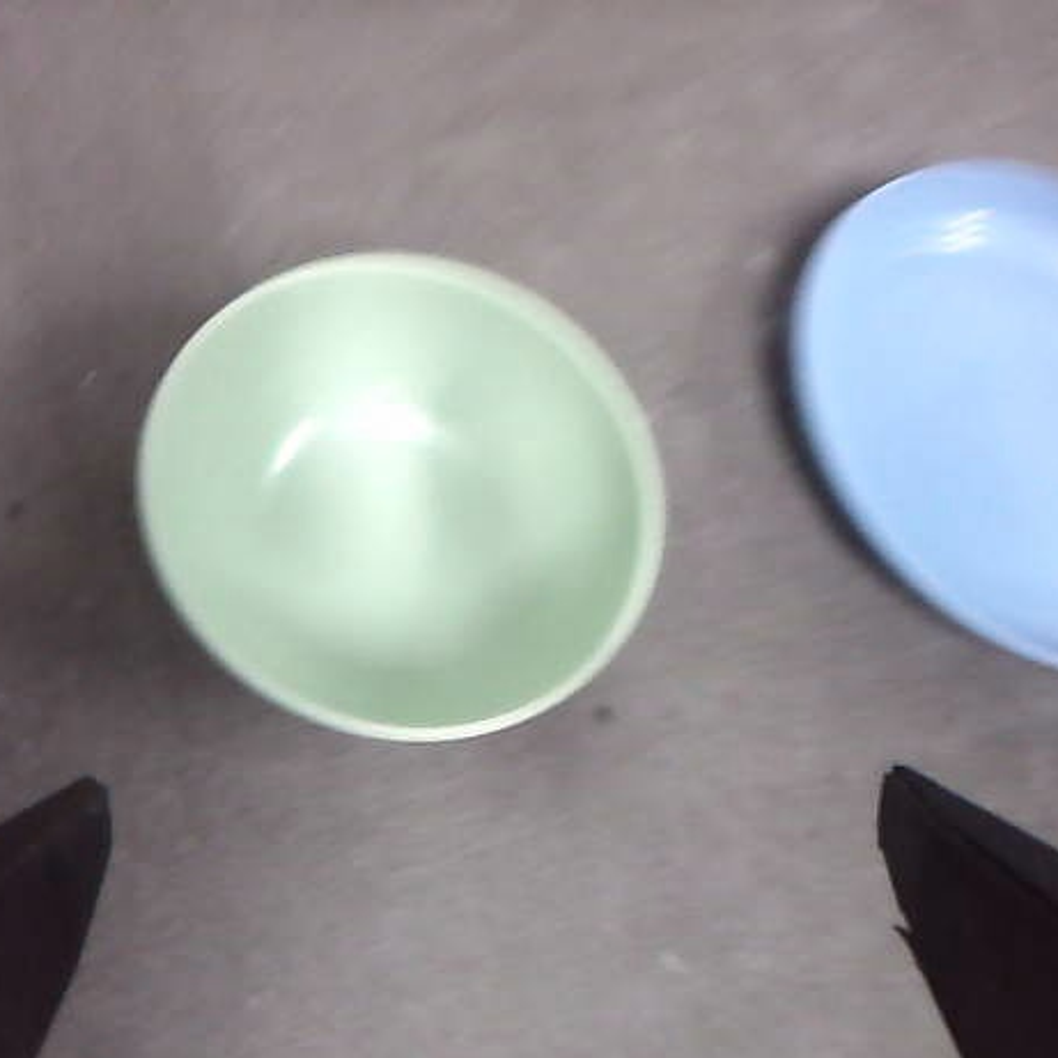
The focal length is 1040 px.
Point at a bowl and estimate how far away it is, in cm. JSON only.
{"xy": [405, 492], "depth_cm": 33.8}
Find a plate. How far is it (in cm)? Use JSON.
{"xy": [1022, 416], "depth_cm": 39.4}
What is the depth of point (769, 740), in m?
0.335
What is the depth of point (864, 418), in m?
0.376
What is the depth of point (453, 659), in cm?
30.6
